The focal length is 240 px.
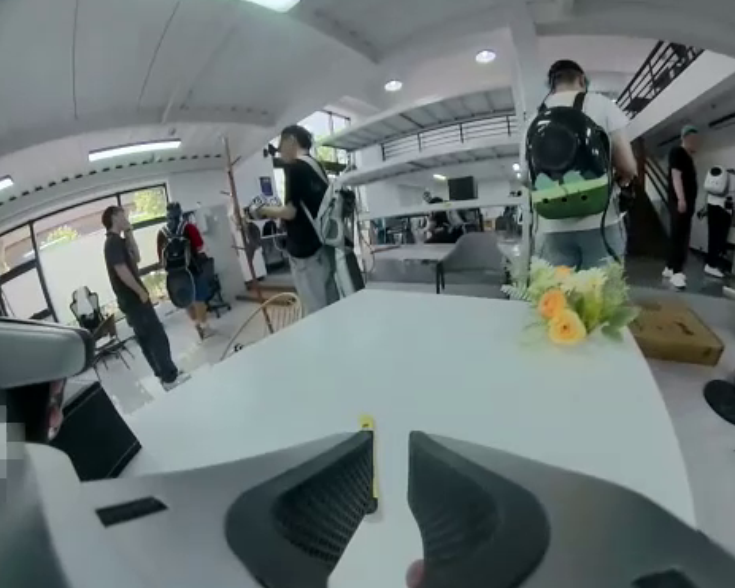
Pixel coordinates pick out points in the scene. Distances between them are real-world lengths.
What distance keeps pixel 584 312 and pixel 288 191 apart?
1.440 metres

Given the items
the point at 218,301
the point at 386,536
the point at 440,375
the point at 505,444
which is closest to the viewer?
the point at 386,536

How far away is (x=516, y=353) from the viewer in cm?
26.9

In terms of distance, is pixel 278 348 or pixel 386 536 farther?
pixel 278 348

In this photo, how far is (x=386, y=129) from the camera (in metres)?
2.167

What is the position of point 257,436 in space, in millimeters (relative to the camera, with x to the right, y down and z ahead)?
(-121, 147, 222)

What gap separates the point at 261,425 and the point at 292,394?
0.055m

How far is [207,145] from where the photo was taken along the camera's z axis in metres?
3.767

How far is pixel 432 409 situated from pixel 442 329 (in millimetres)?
176

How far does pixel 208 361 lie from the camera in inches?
89.72

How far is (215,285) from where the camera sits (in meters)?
3.981

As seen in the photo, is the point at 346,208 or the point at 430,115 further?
the point at 430,115

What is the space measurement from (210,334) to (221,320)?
52.9 cm

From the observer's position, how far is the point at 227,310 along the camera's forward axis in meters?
4.018

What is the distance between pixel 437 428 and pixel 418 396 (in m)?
0.049

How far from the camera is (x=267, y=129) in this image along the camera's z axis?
3488 mm

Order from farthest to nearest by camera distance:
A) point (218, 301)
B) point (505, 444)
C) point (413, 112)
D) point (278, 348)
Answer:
point (218, 301) → point (413, 112) → point (278, 348) → point (505, 444)

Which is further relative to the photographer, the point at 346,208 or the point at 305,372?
the point at 346,208

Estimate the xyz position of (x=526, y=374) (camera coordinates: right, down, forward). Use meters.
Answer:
(0.181, 0.089, 0.230)

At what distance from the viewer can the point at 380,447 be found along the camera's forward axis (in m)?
0.188

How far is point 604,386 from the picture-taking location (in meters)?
0.171

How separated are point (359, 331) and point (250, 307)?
4.002 meters

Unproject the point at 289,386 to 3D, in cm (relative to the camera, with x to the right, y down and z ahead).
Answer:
(-10.5, 12.0, 29.9)
